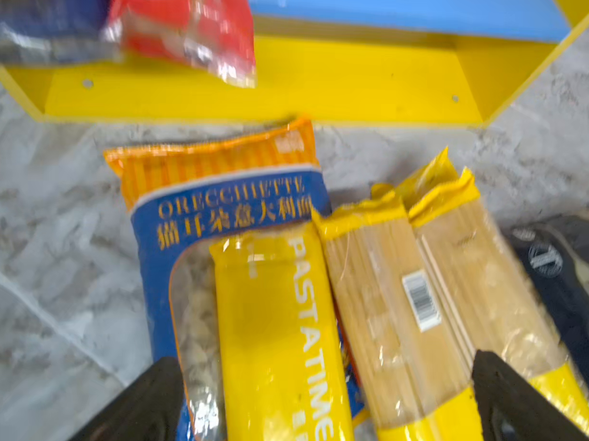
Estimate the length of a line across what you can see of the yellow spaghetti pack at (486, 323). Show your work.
Actual size ≈ 7.0 cm
Edges: (456, 340), (534, 298)
Apparent size = √((534 − 456)² + (340 − 298)²) = 89 px
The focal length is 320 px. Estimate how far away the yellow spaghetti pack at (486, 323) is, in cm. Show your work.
Distance from the camera = focal length × actual size / apparent size = 320 × 7.0 / 89 = 25.2 cm
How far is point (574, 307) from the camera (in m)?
0.288
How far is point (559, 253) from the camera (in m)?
0.310
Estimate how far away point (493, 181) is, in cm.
39.8
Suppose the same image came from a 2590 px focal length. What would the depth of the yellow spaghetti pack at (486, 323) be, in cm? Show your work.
Distance from the camera = focal length × actual size / apparent size = 2590 × 7.0 / 89 = 203.7 cm
